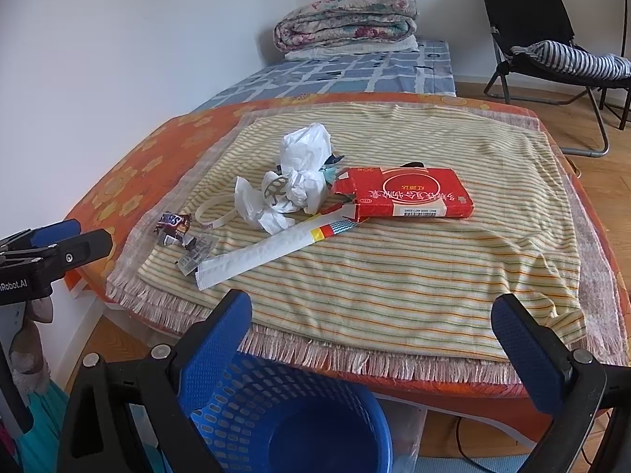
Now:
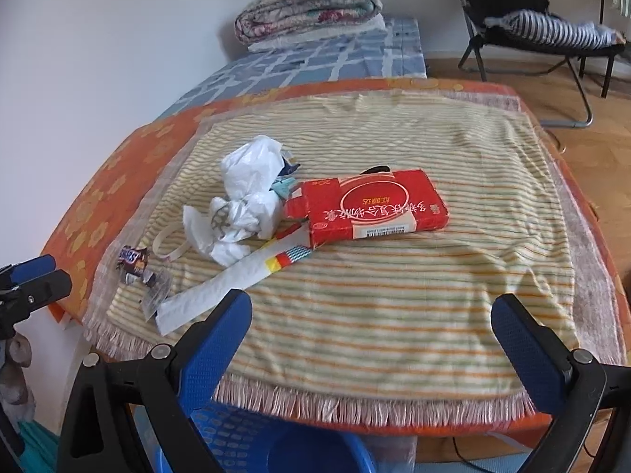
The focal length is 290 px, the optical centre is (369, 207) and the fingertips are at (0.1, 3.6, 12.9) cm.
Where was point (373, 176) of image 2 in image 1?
[410, 169]
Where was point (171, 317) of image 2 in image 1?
[212, 274]
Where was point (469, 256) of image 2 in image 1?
[490, 240]
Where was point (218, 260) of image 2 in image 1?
[265, 227]
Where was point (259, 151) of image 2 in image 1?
[316, 135]
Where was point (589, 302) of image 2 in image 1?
[593, 289]
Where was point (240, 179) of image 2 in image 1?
[296, 156]
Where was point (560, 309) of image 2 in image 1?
[567, 290]
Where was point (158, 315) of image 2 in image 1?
[199, 271]
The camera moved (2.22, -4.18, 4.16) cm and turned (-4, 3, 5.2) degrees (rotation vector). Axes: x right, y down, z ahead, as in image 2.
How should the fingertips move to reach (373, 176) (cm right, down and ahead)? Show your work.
In image 1: (410, 169)
Lens distortion: small
Without the rotation = (410, 169) rotated by (4, -3, -5.2) degrees = (390, 146)
Parallax in y = 146 - 176 = -30 px
Pixels from centre = 146 - 207 = -61 px
Depth = (focal length * move down - pixels from centre * move ahead) / parallax = (290 * (-4.18) - (-61) * 4.16) / (-30) = (-1212.2 - (-253.76)) / (-30) = -958.44 / (-30) = 31.9 cm
Right of the camera = (x - centre x) * depth / focal length = (373 - 369) * 31.9 / 290 = 0.4 cm
Down from the camera = (y - centre y) * depth / focal length = (176 - 207) * 31.9 / 290 = -3.4 cm
Offset = (right, down, depth) - fingertips = (0.4, -3.4, 31.9) - (0.1, 3.6, 12.9) = (0.3, -7.0, 19.0) cm
Between the fingers? no
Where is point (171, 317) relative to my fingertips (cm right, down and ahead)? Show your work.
In image 1: (212, 274)
Lens distortion: too large to triangulate
Depth by eye ~ 22.7 cm
Right of the camera ~ -19.9 cm
Down from the camera ~ 11.1 cm
Offset = (right, down, depth) - fingertips = (-19.9, 11.1, 22.7) - (0.1, 3.6, 12.9) = (-20.0, 7.5, 9.8) cm
Between the fingers? no
